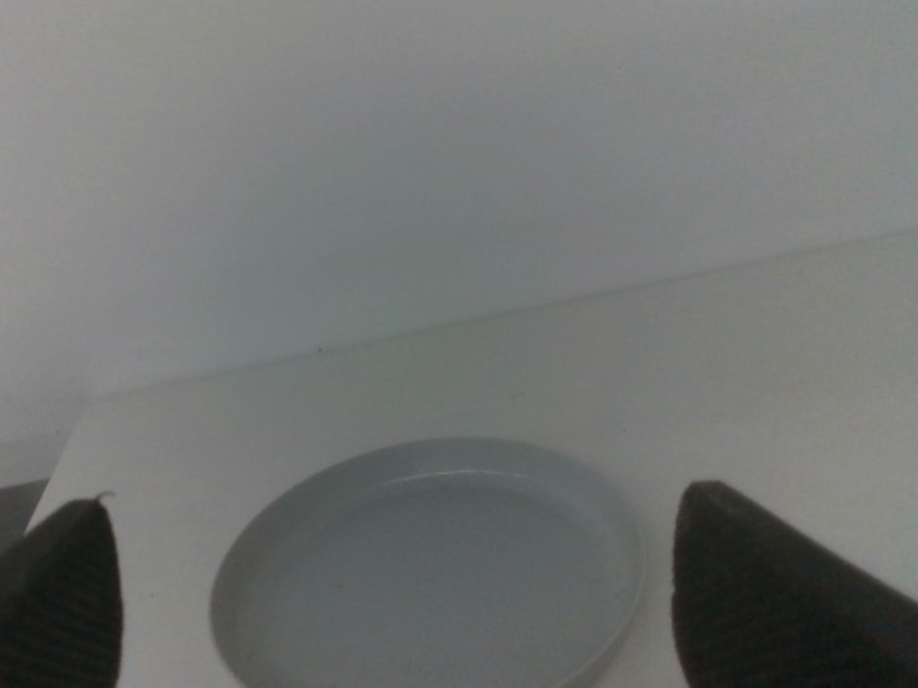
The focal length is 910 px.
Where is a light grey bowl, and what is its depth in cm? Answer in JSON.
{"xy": [436, 569], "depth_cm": 41.3}
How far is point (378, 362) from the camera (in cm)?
62.5
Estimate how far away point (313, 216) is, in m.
0.618
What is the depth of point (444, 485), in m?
0.473
